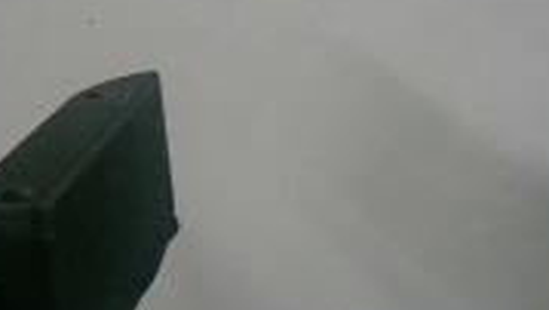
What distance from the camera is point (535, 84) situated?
132 millimetres

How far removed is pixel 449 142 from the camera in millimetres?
135

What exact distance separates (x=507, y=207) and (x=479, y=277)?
1.5 centimetres

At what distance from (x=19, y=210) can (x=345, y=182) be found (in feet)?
0.27

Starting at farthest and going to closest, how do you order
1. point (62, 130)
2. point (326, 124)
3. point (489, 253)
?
point (326, 124) > point (489, 253) > point (62, 130)

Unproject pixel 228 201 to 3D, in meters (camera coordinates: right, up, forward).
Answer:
(-0.010, -0.010, 0.151)

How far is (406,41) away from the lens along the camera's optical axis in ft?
0.49

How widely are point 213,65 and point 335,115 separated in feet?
0.12

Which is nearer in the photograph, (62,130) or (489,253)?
(62,130)

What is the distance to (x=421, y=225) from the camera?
0.13 m

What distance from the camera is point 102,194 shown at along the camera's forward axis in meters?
0.08

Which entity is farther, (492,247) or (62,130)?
(492,247)

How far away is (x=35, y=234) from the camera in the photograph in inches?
2.75

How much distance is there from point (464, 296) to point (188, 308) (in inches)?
2.27

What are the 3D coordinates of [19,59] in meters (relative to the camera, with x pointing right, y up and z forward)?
(-0.071, 0.027, 0.198)

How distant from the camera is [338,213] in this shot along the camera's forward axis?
139 mm

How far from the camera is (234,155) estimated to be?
15.5 centimetres

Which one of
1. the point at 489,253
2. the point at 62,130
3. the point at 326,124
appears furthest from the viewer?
the point at 326,124

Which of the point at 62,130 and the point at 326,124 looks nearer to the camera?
the point at 62,130

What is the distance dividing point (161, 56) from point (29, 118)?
0.04 metres

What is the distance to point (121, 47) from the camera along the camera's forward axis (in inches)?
7.24

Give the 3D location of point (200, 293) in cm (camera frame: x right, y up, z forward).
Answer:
(-1.5, -2.9, 14.4)
